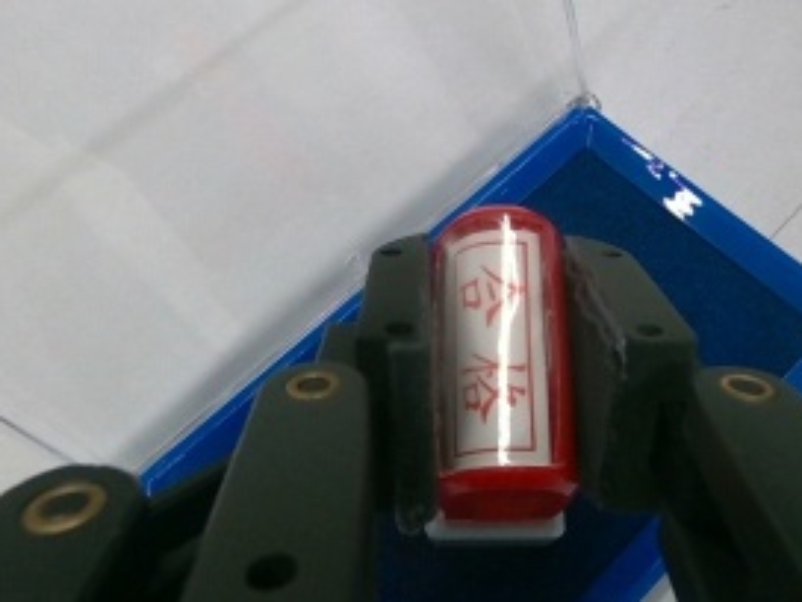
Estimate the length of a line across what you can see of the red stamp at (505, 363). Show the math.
True size ≈ 5.8 cm
Endpoints: (501, 541), (509, 208)
Apparent size = √((509 - 501)² + (541 - 208)²) = 333 px
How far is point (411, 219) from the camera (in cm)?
16.3
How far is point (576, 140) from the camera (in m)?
0.149
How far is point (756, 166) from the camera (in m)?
0.163
